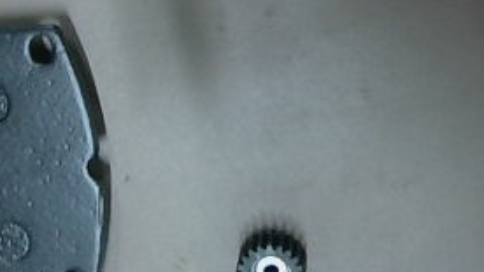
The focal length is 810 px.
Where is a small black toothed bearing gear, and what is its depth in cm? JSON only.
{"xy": [270, 258], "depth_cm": 24.9}
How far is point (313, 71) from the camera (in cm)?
24.2
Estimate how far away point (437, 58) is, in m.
0.238
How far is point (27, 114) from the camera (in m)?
0.242
